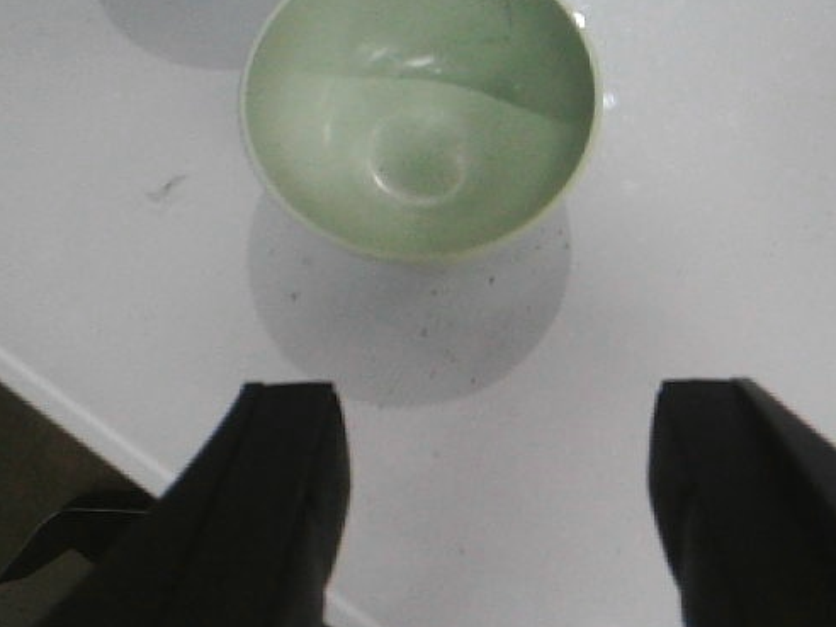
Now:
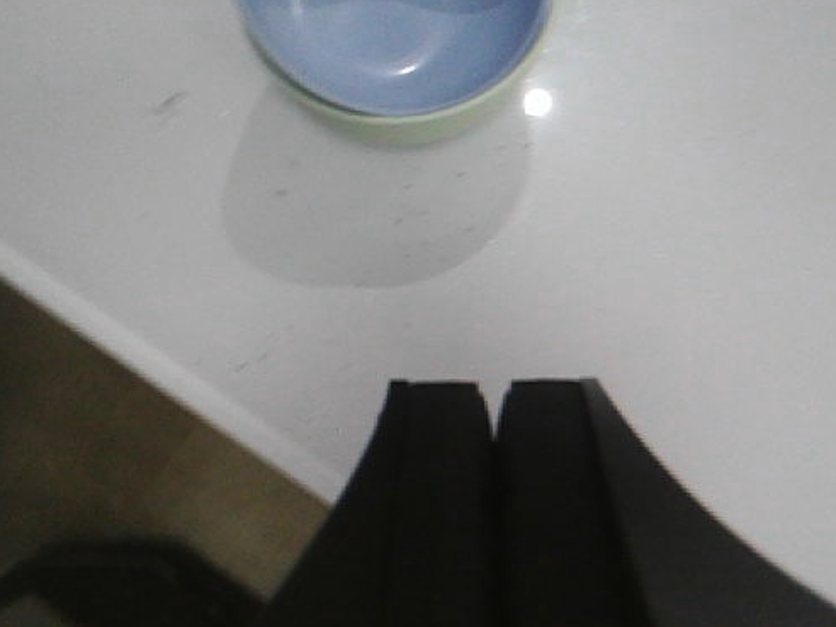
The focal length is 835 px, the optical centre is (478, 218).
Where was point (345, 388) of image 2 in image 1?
[364, 532]
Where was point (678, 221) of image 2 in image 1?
[735, 338]
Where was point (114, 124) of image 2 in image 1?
[111, 214]
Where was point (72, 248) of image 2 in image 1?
[68, 362]
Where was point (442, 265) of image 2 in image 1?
[471, 387]
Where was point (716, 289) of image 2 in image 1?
hidden
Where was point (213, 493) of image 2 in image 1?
hidden
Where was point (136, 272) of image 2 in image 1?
[138, 392]
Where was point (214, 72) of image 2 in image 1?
[220, 150]
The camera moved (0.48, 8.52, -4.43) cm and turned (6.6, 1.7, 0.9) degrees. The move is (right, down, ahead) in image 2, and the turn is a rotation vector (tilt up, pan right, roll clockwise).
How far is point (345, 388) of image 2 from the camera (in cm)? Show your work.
Same point in image 1: (364, 532)
Lens distortion: small
Corrected for the turn = (364, 532) rotated by (-6.6, -1.7, -0.9) degrees = (338, 651)
Disparity in y = 651 − 388 = 263 px
Pixels from centre = 651 − 218 = 433 px
Depth = (focal length × move down − pixels from centre × move ahead) / disparity = (835 × 8.52 − 433 × (-4.43)) / 263 = (7114.2 − (-1918.19)) / 263 = 9032.39 / 263 = 34.3 cm
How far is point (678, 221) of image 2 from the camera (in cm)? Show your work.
Same point in image 1: (735, 338)
Lens distortion: small
Corrected for the turn = (735, 338) rotated by (-6.6, -1.7, -0.9) degrees = (716, 433)
Disparity in y = 433 − 221 = 212 px
Pixels from centre = 433 − 218 = 215 px
Depth = (focal length × move down − pixels from centre × move ahead) / disparity = (835 × 8.52 − 215 × (-4.43)) / 212 = (7114.2 − (-952.45)) / 212 = 8066.65 / 212 = 38.1 cm
